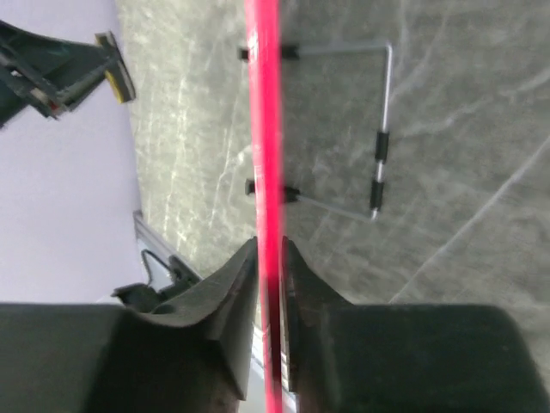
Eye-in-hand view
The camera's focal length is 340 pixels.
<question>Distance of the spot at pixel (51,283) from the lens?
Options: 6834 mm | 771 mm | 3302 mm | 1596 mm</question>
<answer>771 mm</answer>
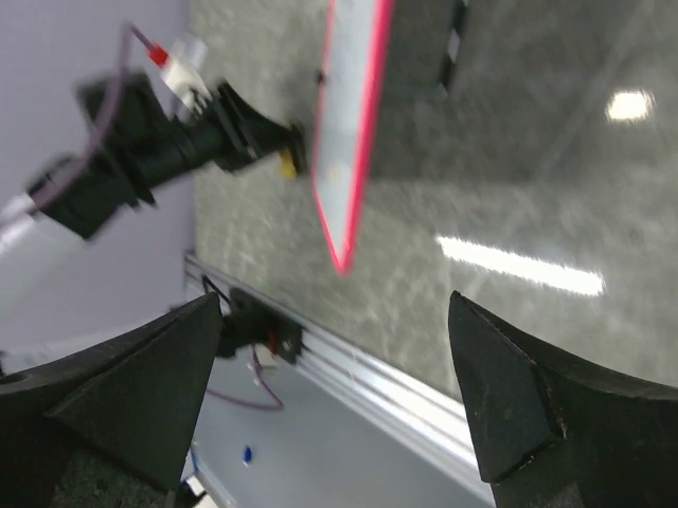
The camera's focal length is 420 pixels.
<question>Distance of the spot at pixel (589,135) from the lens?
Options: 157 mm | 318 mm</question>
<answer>318 mm</answer>
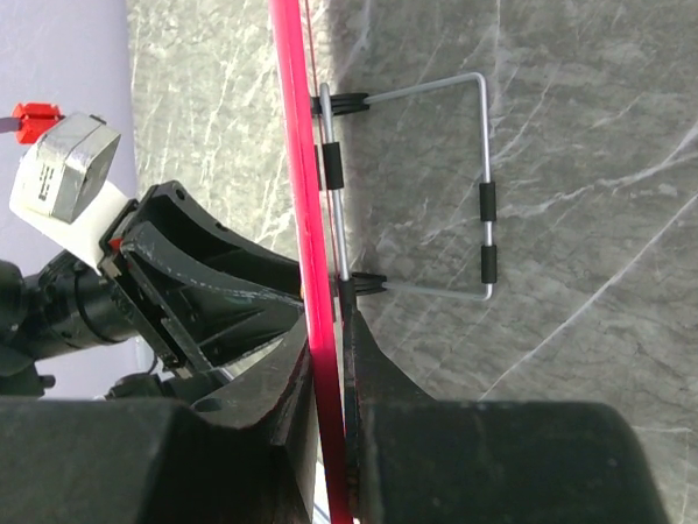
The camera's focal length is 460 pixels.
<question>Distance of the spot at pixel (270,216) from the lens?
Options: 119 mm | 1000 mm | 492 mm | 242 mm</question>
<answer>492 mm</answer>
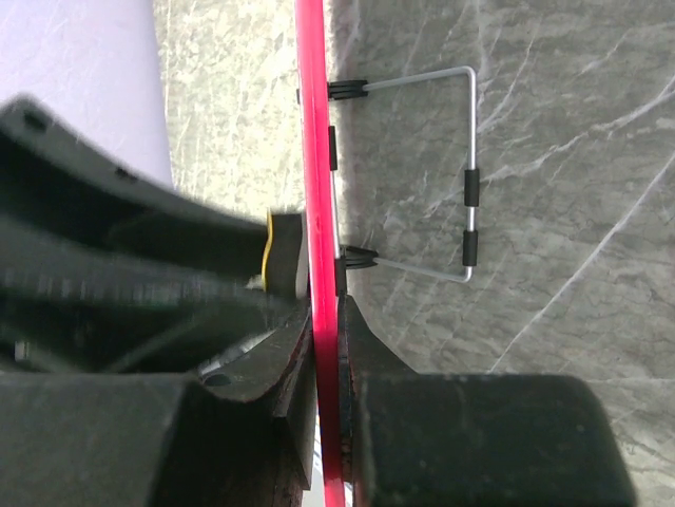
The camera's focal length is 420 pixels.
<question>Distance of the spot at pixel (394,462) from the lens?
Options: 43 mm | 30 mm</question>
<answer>30 mm</answer>
